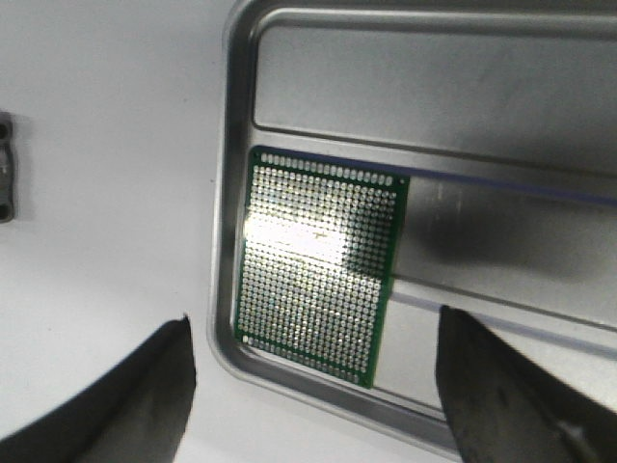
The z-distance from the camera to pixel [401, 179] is 6.2 inches.
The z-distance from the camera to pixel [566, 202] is 5.5 inches.
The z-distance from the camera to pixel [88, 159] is 8.7 inches.
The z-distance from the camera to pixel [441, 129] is 5.9 inches.
